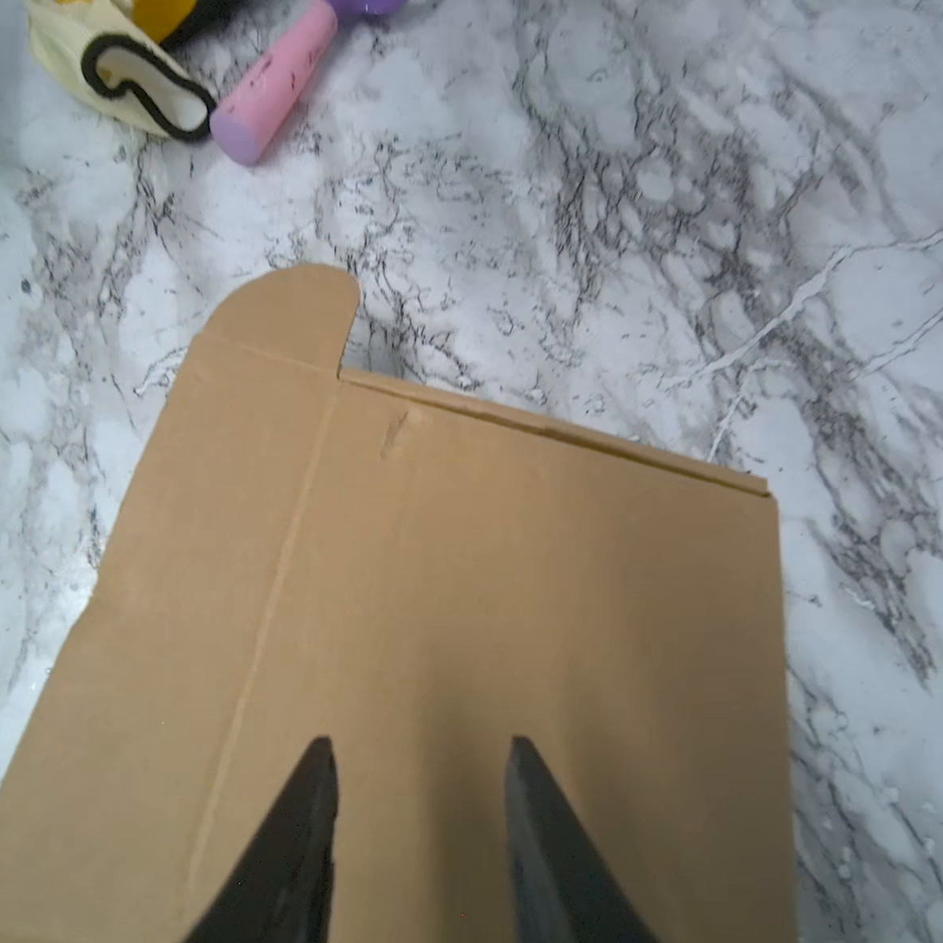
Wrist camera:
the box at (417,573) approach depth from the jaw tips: 0.065 m
